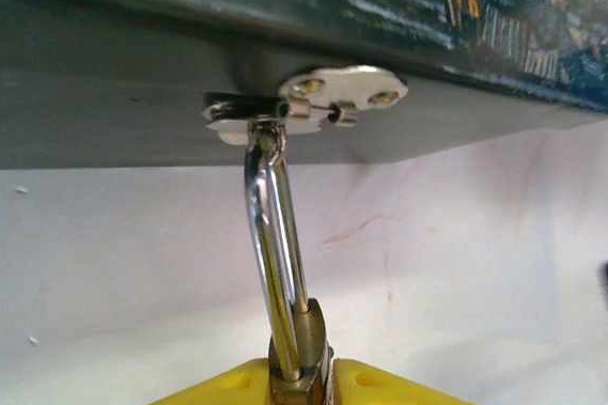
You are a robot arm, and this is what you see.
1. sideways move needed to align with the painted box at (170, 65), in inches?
left by 0.6 in
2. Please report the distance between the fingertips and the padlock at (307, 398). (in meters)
0.017 m
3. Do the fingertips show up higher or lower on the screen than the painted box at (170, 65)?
lower
